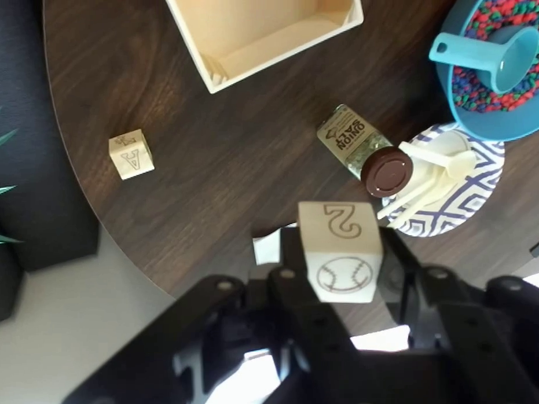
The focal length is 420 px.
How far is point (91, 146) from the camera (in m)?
0.387
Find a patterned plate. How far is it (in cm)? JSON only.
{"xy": [470, 191], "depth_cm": 49.6}
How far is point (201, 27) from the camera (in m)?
0.356
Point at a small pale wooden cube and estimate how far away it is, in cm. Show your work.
Pixel: (342, 252)
Edge pixels: (340, 202), (340, 303)
Apparent size = 303 - 202 = 101 px
Real size ≈ 3.9 cm
Depth = focal length * real size / apparent size = 420 * 3.9 / 101 = 16.2 cm
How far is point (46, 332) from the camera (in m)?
1.068
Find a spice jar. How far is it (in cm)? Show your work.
Pixel: (366, 151)
Edge pixels: (349, 170), (382, 134)
Apparent size = sqrt((382 - 349)^2 + (170 - 134)^2) = 49 px
Real size ≈ 4.2 cm
Depth = focal length * real size / apparent size = 420 * 4.2 / 49 = 36.0 cm
